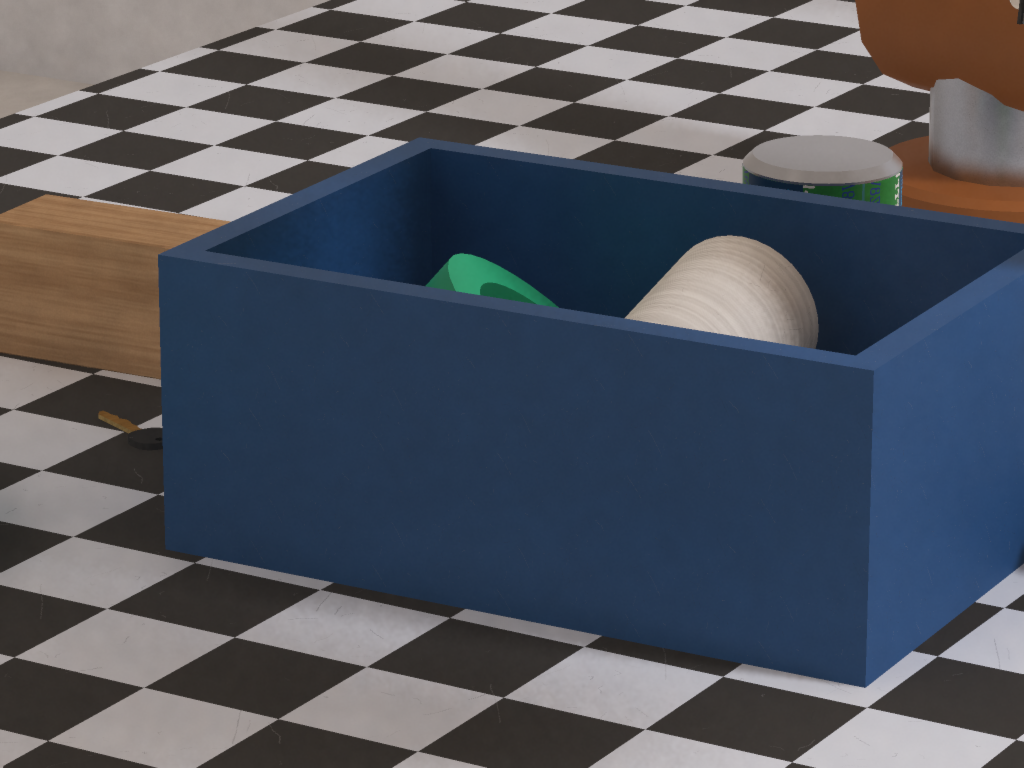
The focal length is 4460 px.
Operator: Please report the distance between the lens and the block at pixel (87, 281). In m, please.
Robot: 1.95
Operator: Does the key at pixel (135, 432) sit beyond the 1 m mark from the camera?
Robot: Yep.
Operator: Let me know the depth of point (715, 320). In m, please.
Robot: 1.71
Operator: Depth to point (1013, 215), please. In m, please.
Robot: 2.09
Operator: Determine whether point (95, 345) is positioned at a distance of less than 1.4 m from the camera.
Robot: Nope.
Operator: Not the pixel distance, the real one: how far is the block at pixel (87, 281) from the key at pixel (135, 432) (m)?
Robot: 0.11
